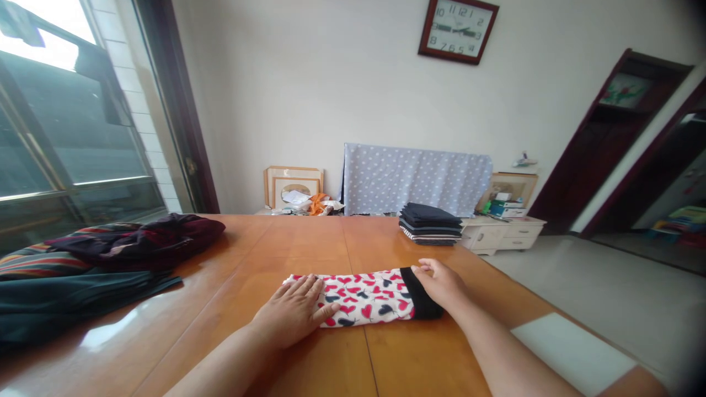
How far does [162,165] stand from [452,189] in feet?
7.461

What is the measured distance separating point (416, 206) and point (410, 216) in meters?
0.062

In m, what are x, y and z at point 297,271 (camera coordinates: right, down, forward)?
(-0.151, 0.238, 0.464)

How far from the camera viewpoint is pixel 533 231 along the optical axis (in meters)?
1.869

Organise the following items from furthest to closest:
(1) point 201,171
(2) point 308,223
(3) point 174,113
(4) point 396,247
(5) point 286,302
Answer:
(1) point 201,171
(3) point 174,113
(2) point 308,223
(4) point 396,247
(5) point 286,302

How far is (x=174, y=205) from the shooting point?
135.3cm

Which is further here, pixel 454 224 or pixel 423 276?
pixel 454 224

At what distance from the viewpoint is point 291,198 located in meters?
1.518

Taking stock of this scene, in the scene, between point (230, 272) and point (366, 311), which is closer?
point (366, 311)

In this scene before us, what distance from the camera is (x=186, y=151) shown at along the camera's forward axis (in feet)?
3.655

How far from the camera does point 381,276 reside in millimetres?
425

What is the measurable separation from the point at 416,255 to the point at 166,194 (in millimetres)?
1807

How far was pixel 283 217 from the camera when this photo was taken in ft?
2.879

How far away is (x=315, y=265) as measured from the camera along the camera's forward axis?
49.1cm

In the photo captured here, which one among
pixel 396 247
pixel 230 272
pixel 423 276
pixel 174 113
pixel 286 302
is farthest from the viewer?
pixel 174 113

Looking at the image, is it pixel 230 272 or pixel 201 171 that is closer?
pixel 230 272

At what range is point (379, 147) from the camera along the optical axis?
1.324 m

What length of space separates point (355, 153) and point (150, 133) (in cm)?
130.1

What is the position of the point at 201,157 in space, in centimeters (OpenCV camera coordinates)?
(-103.9, -41.7, 119.6)

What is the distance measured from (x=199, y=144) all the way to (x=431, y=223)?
153.3 cm

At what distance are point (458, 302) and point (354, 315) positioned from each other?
188 mm

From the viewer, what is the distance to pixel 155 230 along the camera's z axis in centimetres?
48.2

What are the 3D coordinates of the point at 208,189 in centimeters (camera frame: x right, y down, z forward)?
(-109.6, -13.8, 132.4)
